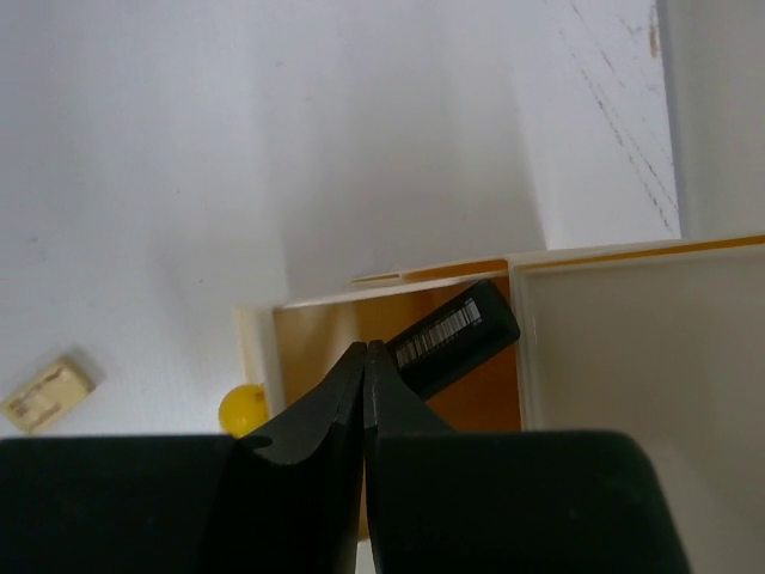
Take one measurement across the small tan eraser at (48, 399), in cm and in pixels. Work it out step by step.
True size ~ 2.1 cm
Endpoints: (35, 381), (61, 416)
Size in the image = sqrt((61 - 35)**2 + (416 - 381)**2) = 44 px
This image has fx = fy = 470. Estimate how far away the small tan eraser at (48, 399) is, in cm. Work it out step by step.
Depth = focal length * true size / size in the image = 470 * 2.1 / 44 = 22.4 cm
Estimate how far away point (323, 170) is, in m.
0.291
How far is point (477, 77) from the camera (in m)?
0.341
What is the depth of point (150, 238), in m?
0.251
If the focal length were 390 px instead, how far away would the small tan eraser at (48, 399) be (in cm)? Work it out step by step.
Depth = focal length * true size / size in the image = 390 * 2.1 / 44 = 18.6 cm
